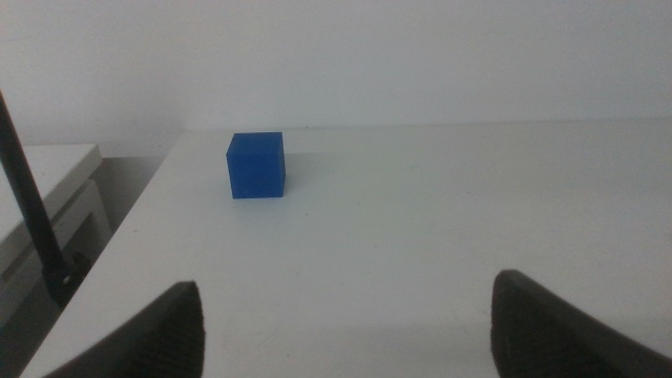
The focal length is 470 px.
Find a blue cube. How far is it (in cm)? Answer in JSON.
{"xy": [255, 153], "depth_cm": 46.6}
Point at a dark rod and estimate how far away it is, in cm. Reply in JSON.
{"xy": [15, 163], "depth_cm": 41.9}
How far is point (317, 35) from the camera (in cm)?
59.5
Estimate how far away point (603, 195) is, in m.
0.47
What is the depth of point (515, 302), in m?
0.10
